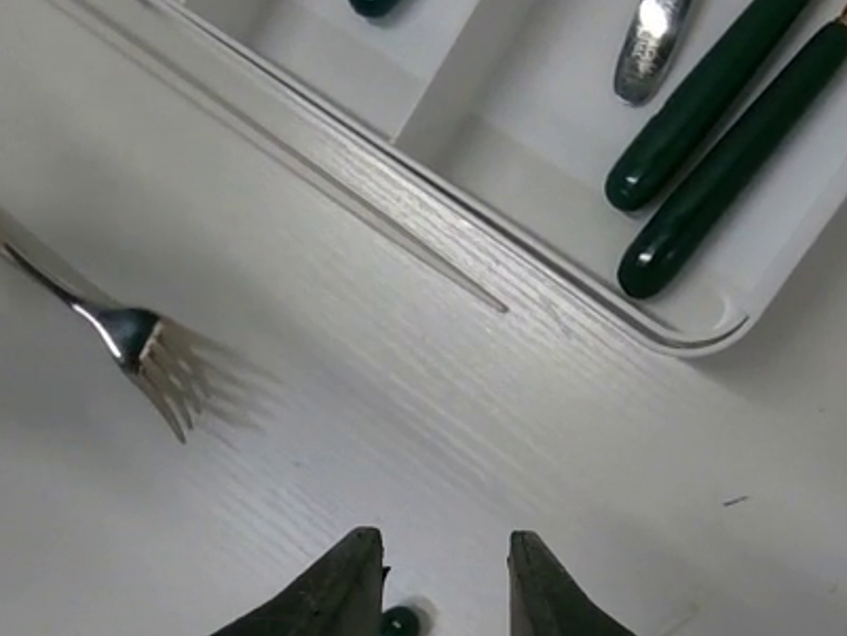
in the frame, does the white tray @ (467, 110) sit left or right of the silver fork @ (163, 353)?
(1) right (2) left
-> (1)
Would the gripper's fingertips stop short of the silver fork @ (163, 353) on a forward move of 8 cm?
(1) No (2) Yes
-> (2)
To drag the silver fork @ (163, 353) across to the white tray @ (467, 110), does it go up or down in the image?
(1) down (2) up
-> (2)
